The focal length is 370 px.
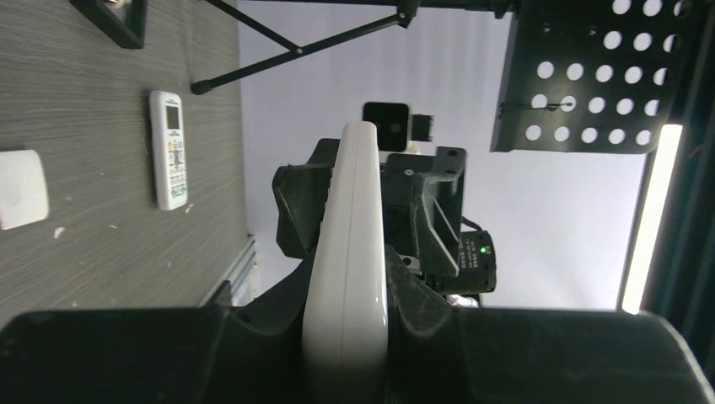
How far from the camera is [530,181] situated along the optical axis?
84.2cm

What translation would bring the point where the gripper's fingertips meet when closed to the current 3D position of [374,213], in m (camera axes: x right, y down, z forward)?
(0.008, -0.015, -0.047)

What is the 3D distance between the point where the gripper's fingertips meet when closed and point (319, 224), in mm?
97

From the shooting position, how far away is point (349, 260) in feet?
0.272

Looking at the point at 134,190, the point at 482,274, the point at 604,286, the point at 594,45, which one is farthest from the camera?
the point at 604,286

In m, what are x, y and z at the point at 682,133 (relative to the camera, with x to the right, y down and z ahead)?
(1.837, -0.394, 2.037)

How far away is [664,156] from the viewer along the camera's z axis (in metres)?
2.075

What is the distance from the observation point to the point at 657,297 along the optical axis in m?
2.073

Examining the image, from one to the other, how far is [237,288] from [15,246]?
1.677 ft

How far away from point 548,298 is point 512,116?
619 millimetres

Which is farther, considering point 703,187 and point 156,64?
point 703,187

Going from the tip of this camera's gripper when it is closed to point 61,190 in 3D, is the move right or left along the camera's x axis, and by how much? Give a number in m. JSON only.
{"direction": "left", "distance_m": 0.226}

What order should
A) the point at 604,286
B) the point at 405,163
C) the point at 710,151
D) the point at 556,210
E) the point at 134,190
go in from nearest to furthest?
the point at 405,163 → the point at 134,190 → the point at 556,210 → the point at 604,286 → the point at 710,151

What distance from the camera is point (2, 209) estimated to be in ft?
0.750

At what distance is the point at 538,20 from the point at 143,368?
0.562 metres

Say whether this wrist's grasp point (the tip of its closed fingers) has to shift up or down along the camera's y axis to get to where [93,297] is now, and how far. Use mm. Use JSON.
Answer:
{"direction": "down", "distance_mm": 64}

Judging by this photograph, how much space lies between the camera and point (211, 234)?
597mm

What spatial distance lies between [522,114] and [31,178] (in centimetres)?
53.7

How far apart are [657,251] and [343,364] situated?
2657 mm

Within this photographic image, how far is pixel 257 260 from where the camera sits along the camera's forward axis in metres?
0.883

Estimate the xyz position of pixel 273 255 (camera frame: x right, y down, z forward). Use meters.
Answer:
(-0.203, 0.127, 0.880)

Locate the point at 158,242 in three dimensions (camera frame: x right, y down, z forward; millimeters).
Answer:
(-234, 47, 425)

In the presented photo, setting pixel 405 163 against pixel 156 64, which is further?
pixel 156 64

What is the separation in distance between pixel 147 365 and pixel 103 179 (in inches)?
14.34

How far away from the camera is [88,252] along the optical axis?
0.308 m

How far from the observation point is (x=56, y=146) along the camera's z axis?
0.893 feet

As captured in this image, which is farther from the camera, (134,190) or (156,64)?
(156,64)
